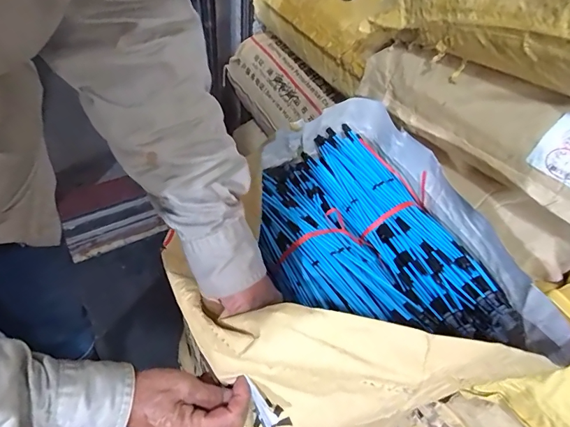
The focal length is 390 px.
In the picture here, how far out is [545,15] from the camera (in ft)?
1.250

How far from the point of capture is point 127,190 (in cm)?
135.9

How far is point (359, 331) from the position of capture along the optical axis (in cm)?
30.9

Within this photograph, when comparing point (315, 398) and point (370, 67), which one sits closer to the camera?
point (315, 398)

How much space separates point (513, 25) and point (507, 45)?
2.3cm

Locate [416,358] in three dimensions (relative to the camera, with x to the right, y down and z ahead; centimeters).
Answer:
(10.2, 11.3, 30.3)

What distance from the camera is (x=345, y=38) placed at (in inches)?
25.70

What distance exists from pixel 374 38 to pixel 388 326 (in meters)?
0.496

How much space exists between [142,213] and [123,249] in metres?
0.123

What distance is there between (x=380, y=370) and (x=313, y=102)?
62.0 centimetres

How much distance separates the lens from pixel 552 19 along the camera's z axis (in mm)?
375

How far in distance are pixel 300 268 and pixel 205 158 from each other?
0.174 meters

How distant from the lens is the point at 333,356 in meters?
0.309

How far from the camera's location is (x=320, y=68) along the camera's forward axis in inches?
28.54

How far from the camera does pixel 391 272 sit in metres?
0.431

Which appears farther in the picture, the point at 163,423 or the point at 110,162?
the point at 110,162

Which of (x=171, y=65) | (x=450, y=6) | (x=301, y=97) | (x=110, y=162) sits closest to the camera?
(x=171, y=65)

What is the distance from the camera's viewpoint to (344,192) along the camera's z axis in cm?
50.6

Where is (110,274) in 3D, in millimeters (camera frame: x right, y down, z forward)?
(-499, 174, 1116)

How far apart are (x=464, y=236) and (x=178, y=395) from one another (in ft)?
1.110

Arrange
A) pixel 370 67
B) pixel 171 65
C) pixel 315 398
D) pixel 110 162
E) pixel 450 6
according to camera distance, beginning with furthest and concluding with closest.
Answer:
pixel 110 162 → pixel 370 67 → pixel 450 6 → pixel 315 398 → pixel 171 65

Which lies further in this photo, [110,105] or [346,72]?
[346,72]

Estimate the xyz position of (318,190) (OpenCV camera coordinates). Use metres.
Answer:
(0.043, -0.031, 0.513)
